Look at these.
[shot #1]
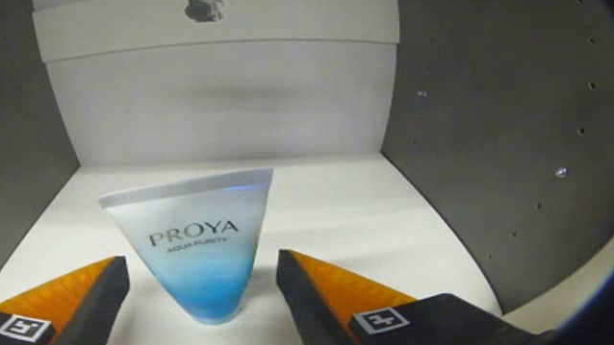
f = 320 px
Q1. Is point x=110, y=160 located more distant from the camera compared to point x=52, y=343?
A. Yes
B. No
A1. A. Yes

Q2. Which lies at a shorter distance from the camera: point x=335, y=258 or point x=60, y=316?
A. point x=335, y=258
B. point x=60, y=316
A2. B. point x=60, y=316

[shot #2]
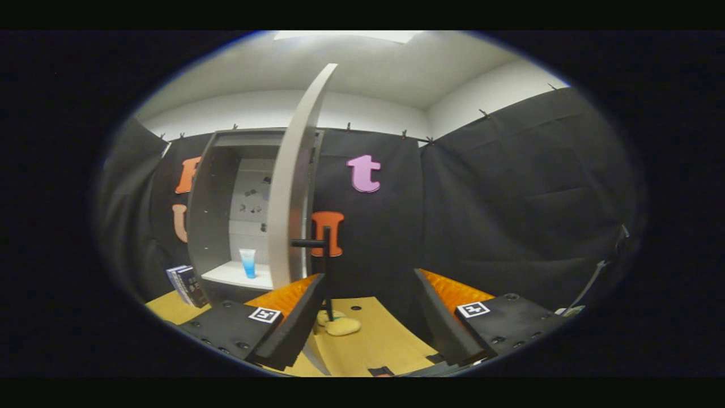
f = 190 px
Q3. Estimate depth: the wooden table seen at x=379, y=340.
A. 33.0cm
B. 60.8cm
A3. B. 60.8cm

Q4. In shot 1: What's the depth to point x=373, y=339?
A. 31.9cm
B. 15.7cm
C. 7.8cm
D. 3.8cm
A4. C. 7.8cm

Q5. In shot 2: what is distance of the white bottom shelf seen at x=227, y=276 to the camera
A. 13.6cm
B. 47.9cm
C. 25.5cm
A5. B. 47.9cm

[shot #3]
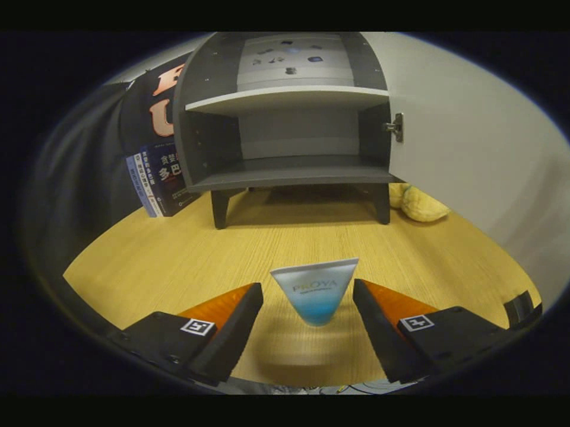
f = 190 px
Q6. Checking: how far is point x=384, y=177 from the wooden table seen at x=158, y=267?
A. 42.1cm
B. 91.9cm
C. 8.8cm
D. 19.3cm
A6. A. 42.1cm

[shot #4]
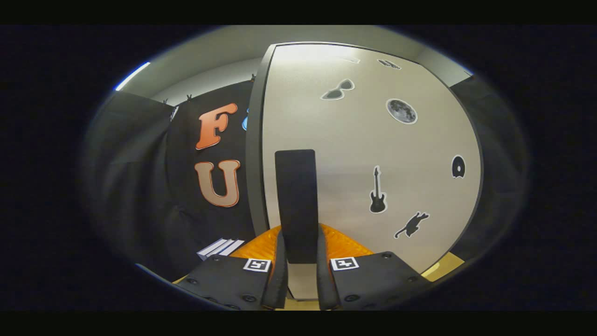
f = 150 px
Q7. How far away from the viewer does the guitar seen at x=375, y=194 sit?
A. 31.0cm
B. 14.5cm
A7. B. 14.5cm

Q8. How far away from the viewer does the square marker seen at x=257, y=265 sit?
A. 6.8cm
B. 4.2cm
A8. A. 6.8cm

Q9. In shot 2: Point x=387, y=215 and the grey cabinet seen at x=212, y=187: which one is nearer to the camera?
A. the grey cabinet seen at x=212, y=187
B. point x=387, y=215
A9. A. the grey cabinet seen at x=212, y=187

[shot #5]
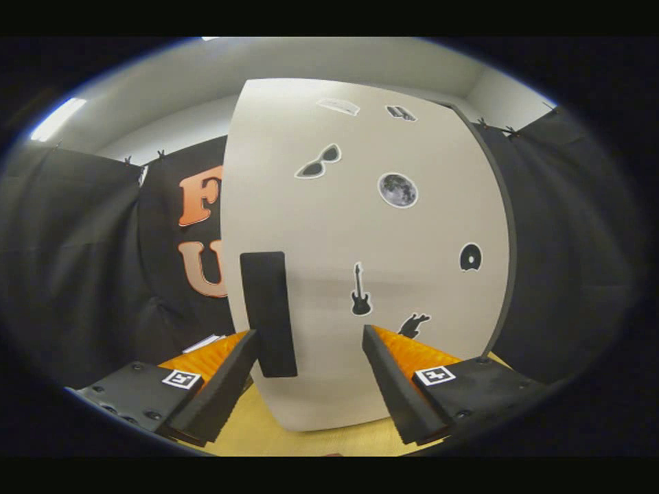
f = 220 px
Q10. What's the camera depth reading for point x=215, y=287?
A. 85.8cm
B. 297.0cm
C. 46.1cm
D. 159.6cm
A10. A. 85.8cm

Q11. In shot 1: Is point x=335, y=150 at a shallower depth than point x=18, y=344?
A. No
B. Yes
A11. A. No

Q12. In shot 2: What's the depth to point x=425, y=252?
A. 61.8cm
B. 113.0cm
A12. B. 113.0cm

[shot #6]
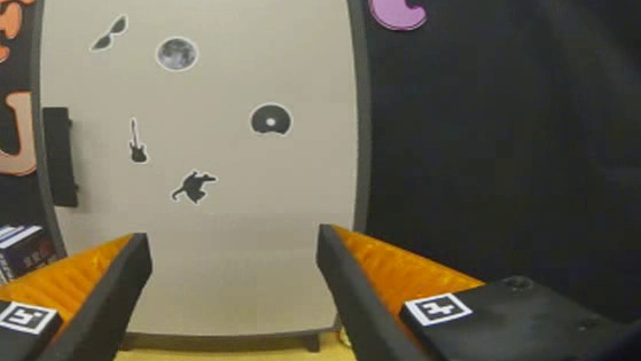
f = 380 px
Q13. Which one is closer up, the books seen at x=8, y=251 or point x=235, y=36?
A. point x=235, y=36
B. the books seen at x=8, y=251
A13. A. point x=235, y=36

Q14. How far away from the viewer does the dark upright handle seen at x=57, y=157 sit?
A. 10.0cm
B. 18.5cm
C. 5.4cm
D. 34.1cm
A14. D. 34.1cm

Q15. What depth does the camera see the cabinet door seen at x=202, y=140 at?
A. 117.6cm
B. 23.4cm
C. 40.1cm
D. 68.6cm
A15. C. 40.1cm

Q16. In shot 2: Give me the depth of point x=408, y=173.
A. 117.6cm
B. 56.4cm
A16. A. 117.6cm

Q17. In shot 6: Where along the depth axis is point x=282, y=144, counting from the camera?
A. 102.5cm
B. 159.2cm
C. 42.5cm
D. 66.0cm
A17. C. 42.5cm

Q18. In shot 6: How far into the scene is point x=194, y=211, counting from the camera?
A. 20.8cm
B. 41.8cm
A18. B. 41.8cm

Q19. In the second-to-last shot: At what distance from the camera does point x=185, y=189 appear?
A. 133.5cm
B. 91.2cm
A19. B. 91.2cm

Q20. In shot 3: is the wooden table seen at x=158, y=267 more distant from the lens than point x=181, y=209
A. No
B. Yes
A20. A. No

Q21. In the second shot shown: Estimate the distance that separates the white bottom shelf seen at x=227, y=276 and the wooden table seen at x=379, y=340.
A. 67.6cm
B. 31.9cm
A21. A. 67.6cm

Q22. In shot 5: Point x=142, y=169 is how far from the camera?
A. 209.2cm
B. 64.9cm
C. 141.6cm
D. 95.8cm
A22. D. 95.8cm

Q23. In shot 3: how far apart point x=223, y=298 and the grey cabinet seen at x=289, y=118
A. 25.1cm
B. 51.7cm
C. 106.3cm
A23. B. 51.7cm

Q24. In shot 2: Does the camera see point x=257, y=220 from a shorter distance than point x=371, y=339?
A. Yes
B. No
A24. B. No

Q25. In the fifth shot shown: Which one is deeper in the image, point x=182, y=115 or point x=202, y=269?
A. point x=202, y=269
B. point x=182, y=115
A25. B. point x=182, y=115

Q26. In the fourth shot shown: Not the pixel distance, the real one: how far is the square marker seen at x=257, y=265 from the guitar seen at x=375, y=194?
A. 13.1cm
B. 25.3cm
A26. A. 13.1cm

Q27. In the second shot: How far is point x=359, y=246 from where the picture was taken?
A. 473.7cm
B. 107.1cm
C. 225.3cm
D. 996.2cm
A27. B. 107.1cm

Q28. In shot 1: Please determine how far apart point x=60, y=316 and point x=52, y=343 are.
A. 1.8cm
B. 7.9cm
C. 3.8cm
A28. A. 1.8cm

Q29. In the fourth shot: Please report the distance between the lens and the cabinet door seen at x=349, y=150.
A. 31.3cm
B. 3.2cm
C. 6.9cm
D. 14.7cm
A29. D. 14.7cm

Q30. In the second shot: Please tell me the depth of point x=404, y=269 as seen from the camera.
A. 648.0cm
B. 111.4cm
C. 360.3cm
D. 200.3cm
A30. B. 111.4cm

